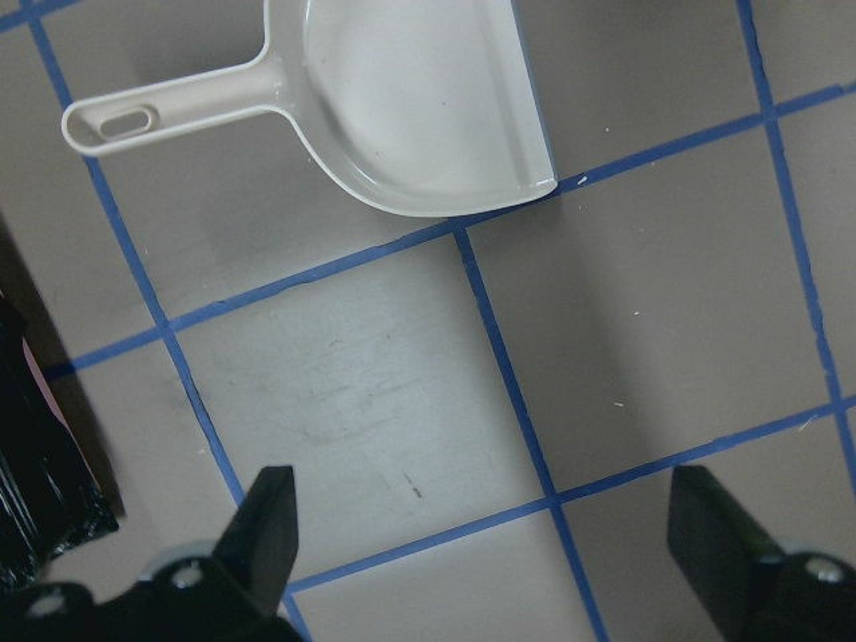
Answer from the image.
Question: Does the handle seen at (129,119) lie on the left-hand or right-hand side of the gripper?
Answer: Left.

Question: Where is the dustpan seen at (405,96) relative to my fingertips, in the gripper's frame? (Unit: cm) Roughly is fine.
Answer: Left: 4 cm / up: 13 cm / forward: 32 cm.

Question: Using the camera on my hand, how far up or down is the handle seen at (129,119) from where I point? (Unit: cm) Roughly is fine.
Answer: Up: 11 cm.

